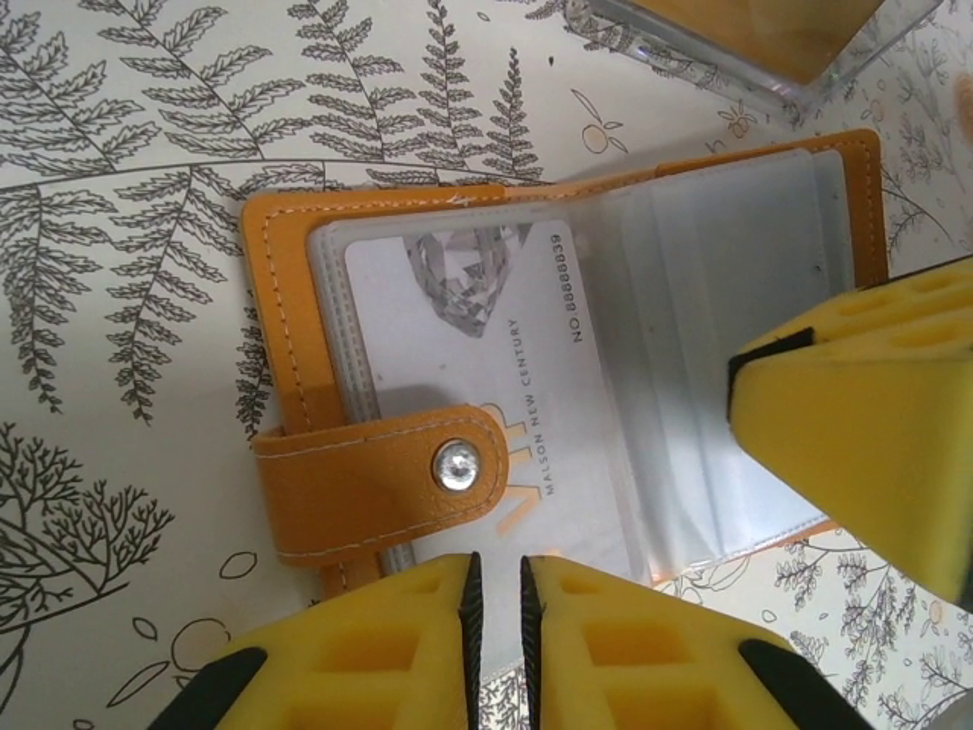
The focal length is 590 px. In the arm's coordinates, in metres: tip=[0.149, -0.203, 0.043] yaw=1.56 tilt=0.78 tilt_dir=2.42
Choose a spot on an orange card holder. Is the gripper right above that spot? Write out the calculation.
Orange card holder: at (280, 304)
Spot straight below the gripper: (439, 559)
Gap right in the picture ≈ -0.030 m
Gap up in the picture ≈ 0.047 m
Picture right, in the arm's axes = (cos(yaw), sin(yaw)) = (cos(1.56), sin(1.56)) = (0.011, 1.000)
Picture up, in the arm's axes = (-sin(yaw), cos(yaw)) = (-1.000, 0.011)
Move = gap right · picture right + gap up · picture up = -0.030 · (0.011, 1.000) + 0.047 · (-1.000, 0.011) = (-0.047, -0.029) m
Goal = tip + move = (0.149, -0.203) + (-0.047, -0.029) = (0.102, -0.232) m
Length of the move = √((-0.047)² + (-0.029)²) = 0.055 m
Lined up (within 0.02 m)? 0.055 ≥ 0.02, so no
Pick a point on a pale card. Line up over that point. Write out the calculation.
Pale card: at (455, 335)
Spot straight below the gripper: (439, 559)
Gap right in the picture ≈ 0.004 m
Gap up in the picture ≈ 0.043 m
Picture right, in the arm's axes = (cos(yaw), sin(yaw)) = (cos(1.56), sin(1.56)) = (0.011, 1.000)
Picture up, in the arm's axes = (-sin(yaw), cos(yaw)) = (-1.000, 0.011)
Move = gap right · picture right + gap up · picture up = 0.004 · (0.011, 1.000) + 0.043 · (-1.000, 0.011) = (-0.043, 0.004) m
Goal = tip + move = (0.149, -0.203) + (-0.043, 0.004) = (0.106, -0.199) m
Length of the move = √((-0.043)² + 0.004²) = 0.043 m
Lined up to begin with (within 0.02 m)? 0.043 ≥ 0.02, so no
